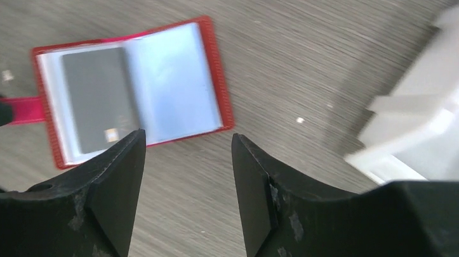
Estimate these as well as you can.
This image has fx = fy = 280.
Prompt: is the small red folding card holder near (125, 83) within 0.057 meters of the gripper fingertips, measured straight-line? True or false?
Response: false

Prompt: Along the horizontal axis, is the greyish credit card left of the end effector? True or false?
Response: true

